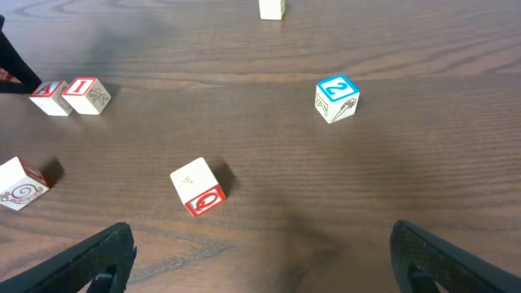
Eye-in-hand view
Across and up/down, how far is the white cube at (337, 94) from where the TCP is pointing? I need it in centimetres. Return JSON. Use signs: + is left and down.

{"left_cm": -7.0, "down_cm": -1.4}

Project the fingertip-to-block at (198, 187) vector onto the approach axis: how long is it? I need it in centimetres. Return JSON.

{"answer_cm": 10.0}

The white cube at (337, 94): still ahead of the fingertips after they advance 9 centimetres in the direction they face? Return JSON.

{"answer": true}

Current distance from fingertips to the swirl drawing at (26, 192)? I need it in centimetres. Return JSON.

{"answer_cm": 24.9}

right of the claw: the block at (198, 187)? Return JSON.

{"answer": false}

